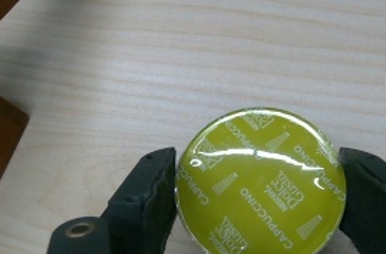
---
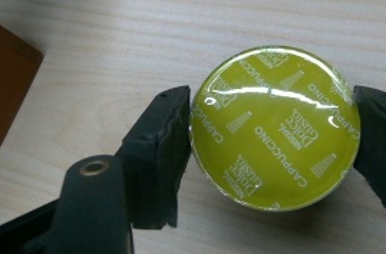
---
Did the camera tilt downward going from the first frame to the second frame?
Yes
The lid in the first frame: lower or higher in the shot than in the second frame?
Lower
